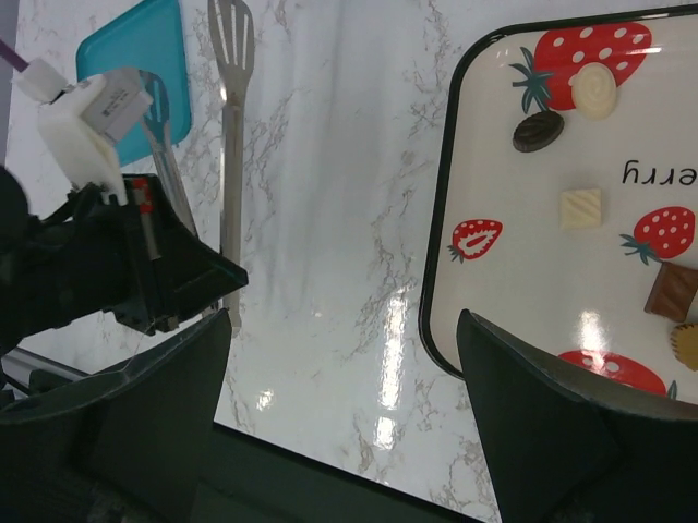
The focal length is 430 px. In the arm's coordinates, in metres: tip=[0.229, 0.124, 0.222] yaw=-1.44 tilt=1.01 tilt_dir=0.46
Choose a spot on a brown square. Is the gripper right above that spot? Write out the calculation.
Brown square: at (672, 294)
Going straight down, the gripper lands at: (468, 303)
Offset right in the picture ≈ 0.129 m
Offset up in the picture ≈ 0.006 m
Picture right, in the arm's axes = (cos(yaw), sin(yaw)) = (cos(-1.44), sin(-1.44)) = (0.130, -0.991)
Picture up, in the arm's axes = (-sin(yaw), cos(yaw)) = (0.991, 0.130)
Move = offset right × picture right + offset up × picture up = 0.129 × (0.130, -0.991) + 0.006 × (0.991, 0.130) = (0.023, -0.127) m
Goal = tip + move = (0.229, 0.124) + (0.023, -0.127) = (0.252, -0.003) m
Distance to move = √(0.023² + (-0.127)²) = 0.129 m
Lined up (within 0.02 m)? 0.129 ≥ 0.02, so no
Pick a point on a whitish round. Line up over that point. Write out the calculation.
Whitish round: at (594, 82)
Going straight down, the gripper lands at: (468, 303)
Offset right in the picture ≈ 0.093 m
Offset up in the picture ≈ 0.150 m
Picture right, in the arm's axes = (cos(yaw), sin(yaw)) = (cos(-1.44), sin(-1.44)) = (0.130, -0.991)
Picture up, in the arm's axes = (-sin(yaw), cos(yaw)) = (0.991, 0.130)
Move = offset right × picture right + offset up × picture up = 0.093 × (0.130, -0.991) + 0.150 × (0.991, 0.130) = (0.161, -0.073) m
Goal = tip + move = (0.229, 0.124) + (0.161, -0.073) = (0.390, 0.051) m
Distance to move = √(0.161² + (-0.073)²) = 0.177 m
Lined up already (within 0.02 m)? 0.177 ≥ 0.02, so no
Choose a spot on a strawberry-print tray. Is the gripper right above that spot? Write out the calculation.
Strawberry-print tray: at (568, 291)
Going straight down, the gripper lands at: (468, 303)
Offset right in the picture ≈ 0.072 m
Offset up in the picture ≈ 0.009 m
Picture right, in the arm's axes = (cos(yaw), sin(yaw)) = (cos(-1.44), sin(-1.44)) = (0.130, -0.991)
Picture up, in the arm's axes = (-sin(yaw), cos(yaw)) = (0.991, 0.130)
Move = offset right × picture right + offset up × picture up = 0.072 × (0.130, -0.991) + 0.009 × (0.991, 0.130) = (0.018, -0.070) m
Goal = tip + move = (0.229, 0.124) + (0.018, -0.070) = (0.247, 0.054) m
Distance to move = √(0.018² + (-0.070)²) = 0.072 m
Lined up (within 0.02 m)? 0.072 ≥ 0.02, so no
